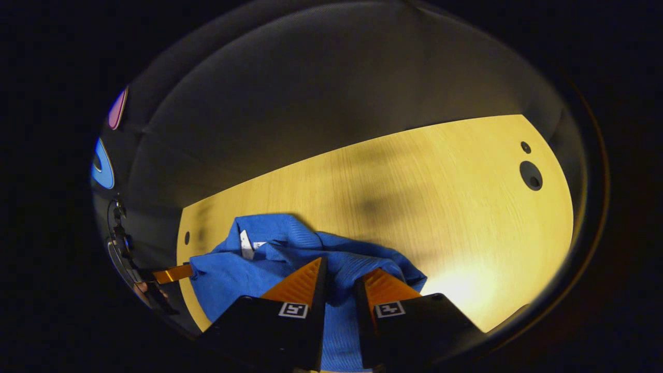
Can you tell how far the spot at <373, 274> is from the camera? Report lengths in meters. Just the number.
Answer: 0.10
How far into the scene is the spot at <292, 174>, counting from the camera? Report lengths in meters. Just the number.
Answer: 0.28
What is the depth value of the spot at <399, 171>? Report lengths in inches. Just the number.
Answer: 8
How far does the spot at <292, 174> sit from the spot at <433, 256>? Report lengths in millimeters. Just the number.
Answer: 255
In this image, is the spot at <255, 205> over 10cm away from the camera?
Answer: Yep
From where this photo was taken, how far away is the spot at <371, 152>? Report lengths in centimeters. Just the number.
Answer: 24
